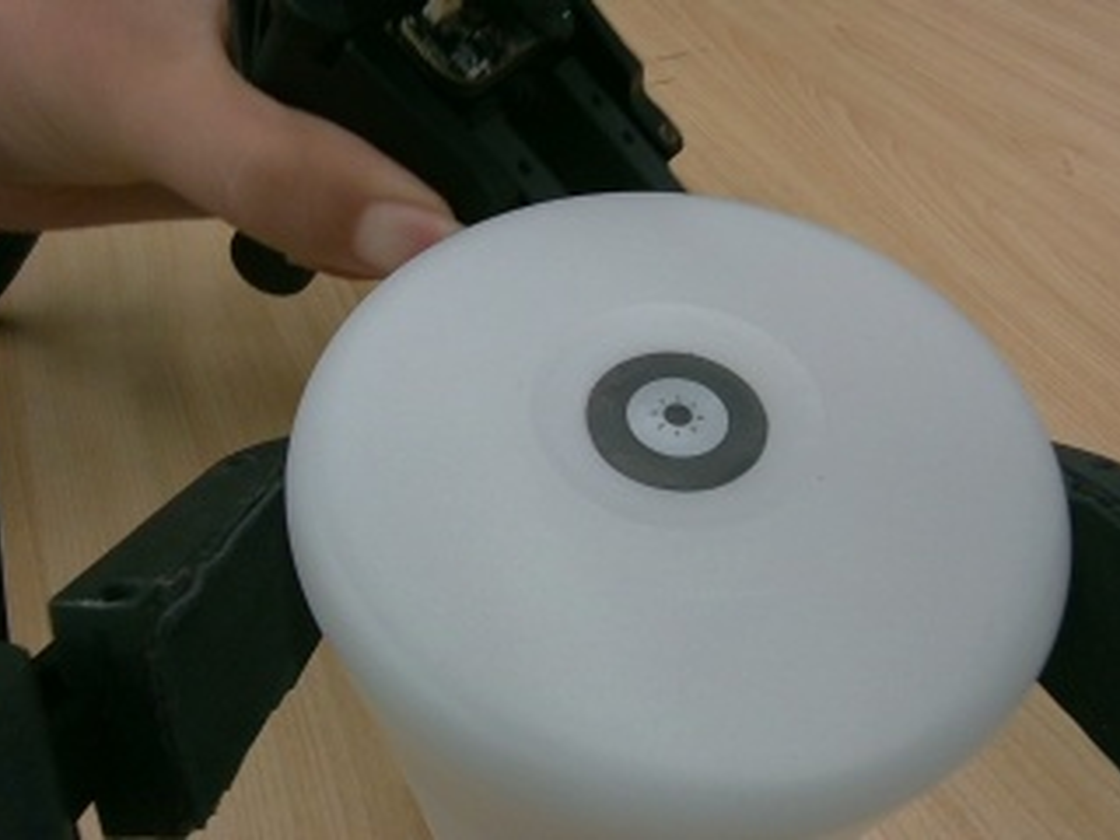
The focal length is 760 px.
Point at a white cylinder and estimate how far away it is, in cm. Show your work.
Pixel: (677, 505)
Endpoints: (292, 518), (1065, 518)
Size in pixels = 1065 - 292 = 773 px
Real size ≈ 7.3 cm
Distance from the camera = focal length × real size / size in pixels = 760 × 7.3 / 773 = 7.2 cm
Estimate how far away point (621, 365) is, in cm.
7.9
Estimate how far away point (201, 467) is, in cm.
22.4
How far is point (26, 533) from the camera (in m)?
0.21
